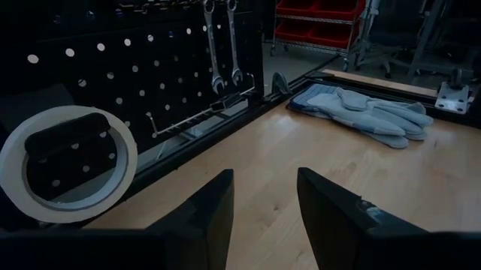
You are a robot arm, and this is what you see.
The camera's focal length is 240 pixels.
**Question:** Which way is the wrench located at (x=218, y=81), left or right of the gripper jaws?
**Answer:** Left.

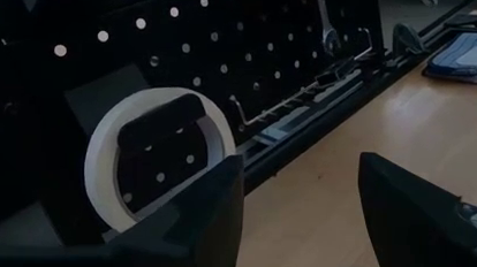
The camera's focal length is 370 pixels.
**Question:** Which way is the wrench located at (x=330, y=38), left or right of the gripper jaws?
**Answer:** Right.

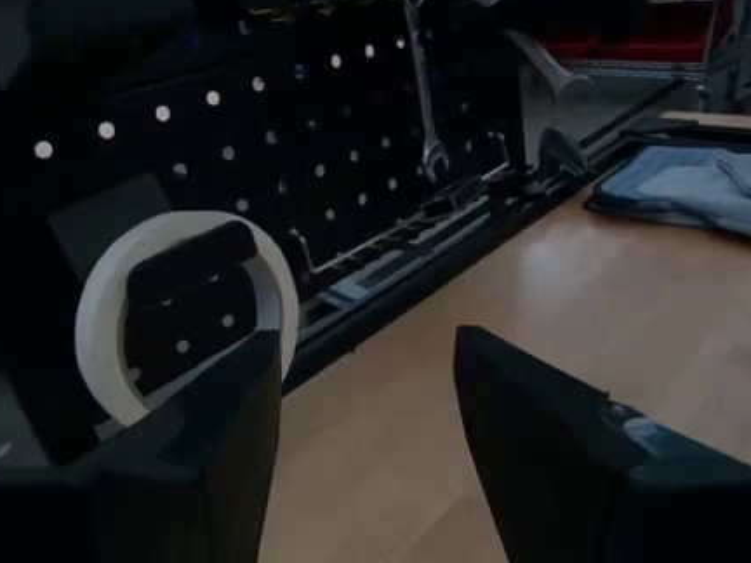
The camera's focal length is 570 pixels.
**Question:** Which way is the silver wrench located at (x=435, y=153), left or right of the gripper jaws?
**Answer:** Right.

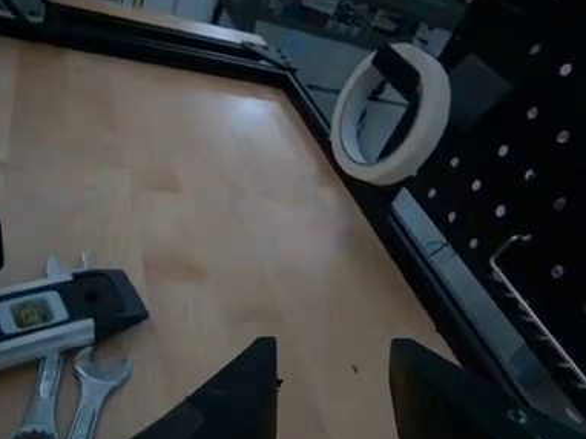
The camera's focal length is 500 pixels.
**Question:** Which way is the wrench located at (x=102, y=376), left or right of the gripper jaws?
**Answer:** Left.

